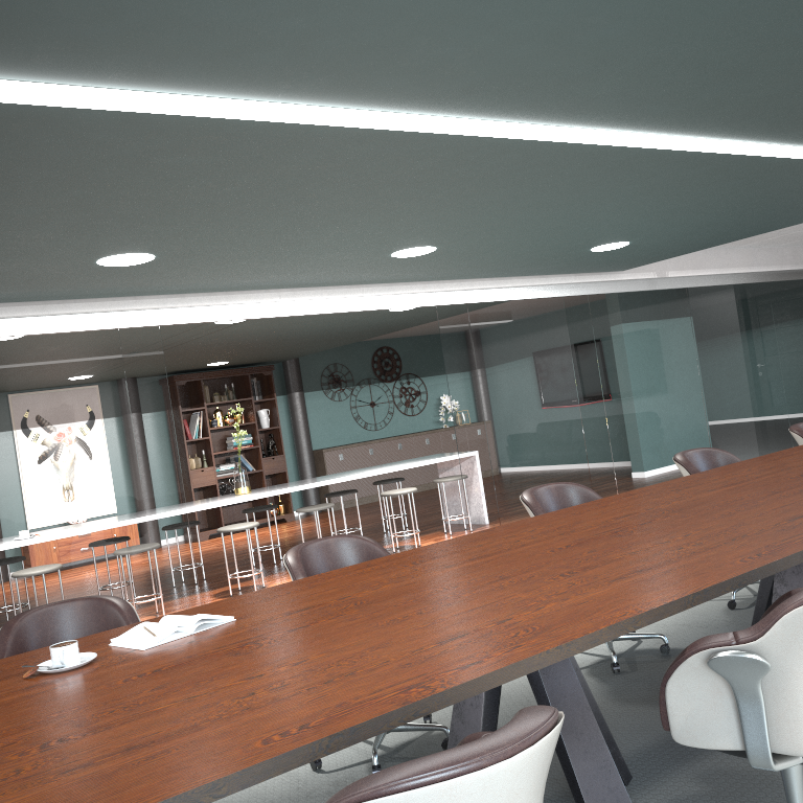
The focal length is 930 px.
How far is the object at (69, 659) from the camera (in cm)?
227.4
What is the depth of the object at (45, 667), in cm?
224.8
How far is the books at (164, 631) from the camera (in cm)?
248.7
